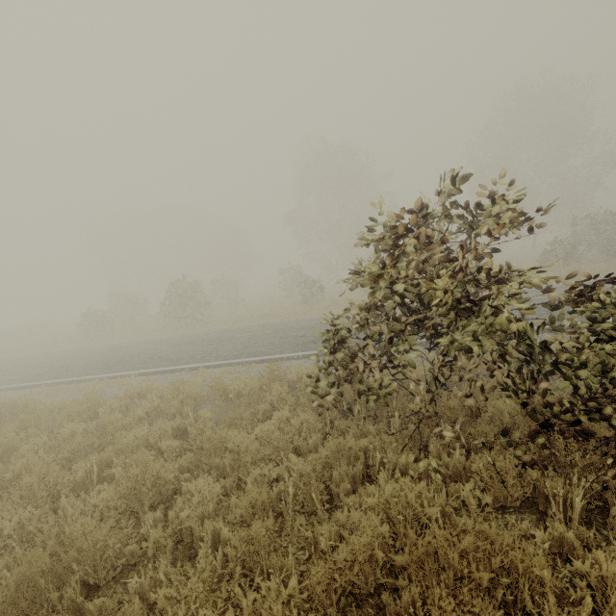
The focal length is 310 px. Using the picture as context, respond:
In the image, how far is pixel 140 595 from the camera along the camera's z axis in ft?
9.59

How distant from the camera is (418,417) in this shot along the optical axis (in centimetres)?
506

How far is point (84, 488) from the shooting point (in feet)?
16.1

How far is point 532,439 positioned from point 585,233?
25.6 meters

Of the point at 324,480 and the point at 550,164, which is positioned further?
the point at 550,164

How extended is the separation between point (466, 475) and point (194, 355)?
9.88 metres

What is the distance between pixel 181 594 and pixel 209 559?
30 centimetres

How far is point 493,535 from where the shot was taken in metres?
2.56

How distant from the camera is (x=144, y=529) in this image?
12.3ft

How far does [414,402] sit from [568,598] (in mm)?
2658

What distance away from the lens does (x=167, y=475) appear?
14.7 ft

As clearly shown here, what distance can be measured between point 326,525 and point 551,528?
210 cm

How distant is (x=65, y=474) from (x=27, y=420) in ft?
10.1

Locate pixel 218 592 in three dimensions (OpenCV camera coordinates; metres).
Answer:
(-0.71, 2.28, 2.47)

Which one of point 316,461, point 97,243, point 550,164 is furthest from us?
point 97,243

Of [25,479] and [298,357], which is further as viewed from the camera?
[298,357]

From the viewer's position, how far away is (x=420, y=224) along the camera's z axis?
3.80 m

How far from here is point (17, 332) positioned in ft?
103

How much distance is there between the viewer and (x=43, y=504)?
14.0ft

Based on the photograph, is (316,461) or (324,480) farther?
(324,480)

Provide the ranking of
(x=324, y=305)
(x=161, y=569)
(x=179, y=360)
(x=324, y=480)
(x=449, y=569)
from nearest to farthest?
(x=449, y=569)
(x=161, y=569)
(x=324, y=480)
(x=179, y=360)
(x=324, y=305)

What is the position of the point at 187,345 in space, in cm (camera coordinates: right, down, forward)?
(-535, 164, 1364)
